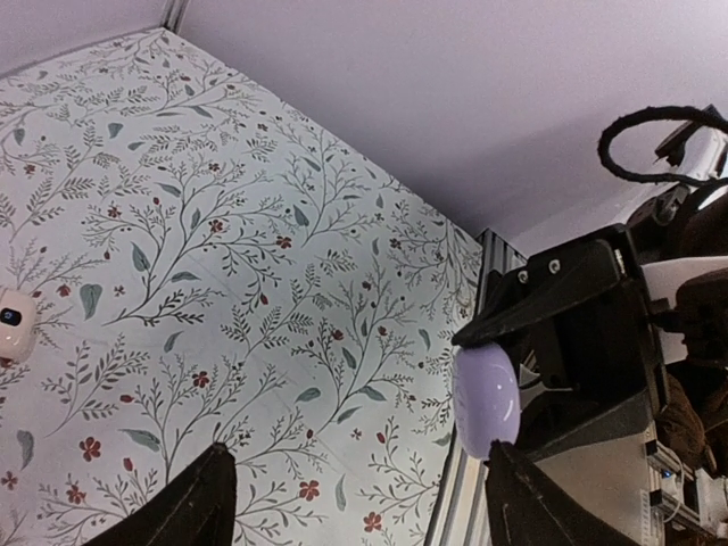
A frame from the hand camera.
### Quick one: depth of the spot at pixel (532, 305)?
14.1 centimeters

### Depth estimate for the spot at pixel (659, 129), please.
45.9 centimeters

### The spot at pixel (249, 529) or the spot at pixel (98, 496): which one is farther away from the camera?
The spot at pixel (249, 529)

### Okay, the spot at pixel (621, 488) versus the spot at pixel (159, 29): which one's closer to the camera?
The spot at pixel (621, 488)

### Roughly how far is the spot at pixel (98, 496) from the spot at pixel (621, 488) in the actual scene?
69.2 centimeters

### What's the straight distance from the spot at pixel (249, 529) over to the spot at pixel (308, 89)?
63.5 centimeters

